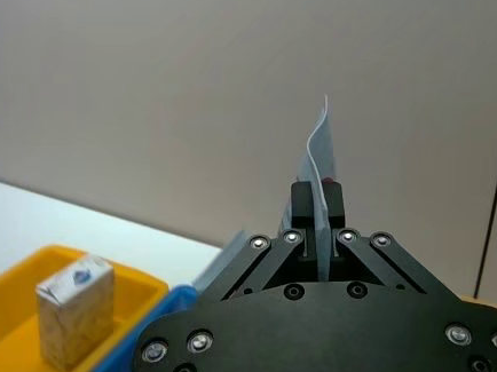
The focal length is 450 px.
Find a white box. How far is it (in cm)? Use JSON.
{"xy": [76, 295], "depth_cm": 38.1}
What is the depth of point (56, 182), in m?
0.724
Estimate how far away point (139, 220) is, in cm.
67.2
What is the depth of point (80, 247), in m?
0.601
